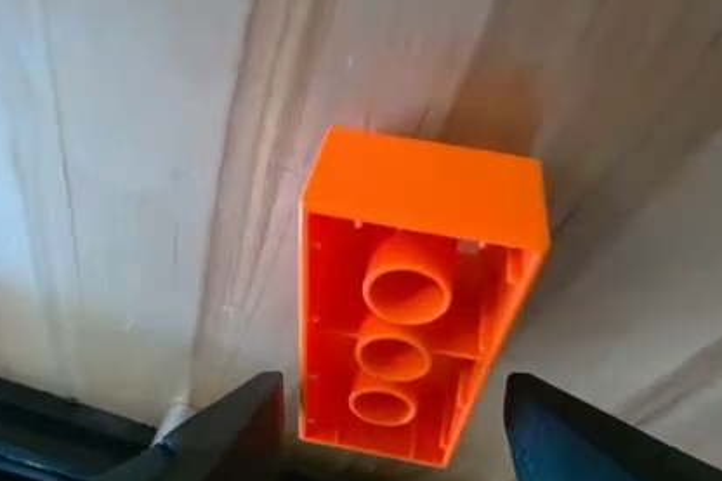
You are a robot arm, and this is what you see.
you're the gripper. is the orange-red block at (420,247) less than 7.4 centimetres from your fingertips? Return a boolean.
true
